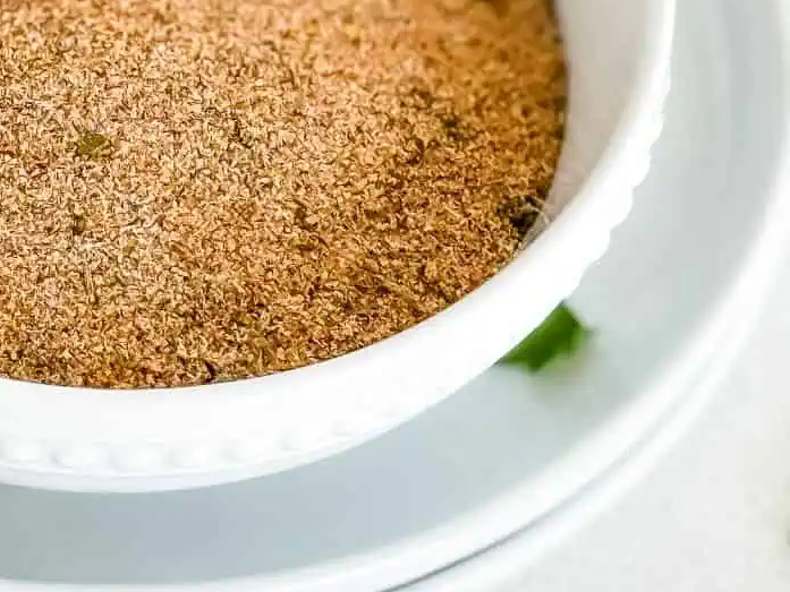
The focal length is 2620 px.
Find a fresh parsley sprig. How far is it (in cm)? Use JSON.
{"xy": [548, 341], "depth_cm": 30.8}
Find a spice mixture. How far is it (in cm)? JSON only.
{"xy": [109, 59], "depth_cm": 30.9}
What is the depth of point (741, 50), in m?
0.34
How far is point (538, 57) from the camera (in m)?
0.32
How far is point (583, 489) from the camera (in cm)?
30.2
